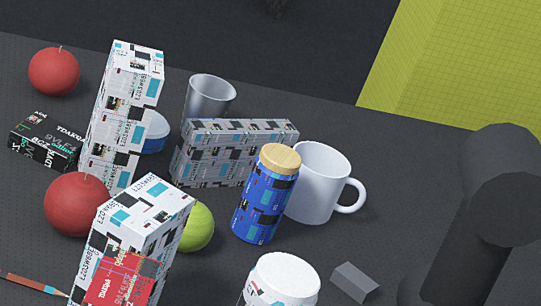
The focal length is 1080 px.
- the pencil at 19,280 z distance from camera: 4.1ft
- extra depth of the jar at 266,194 over point 136,287: 1.4ft
- point 143,253 depth: 3.7ft
- camera depth of the mug at 318,188: 5.0ft
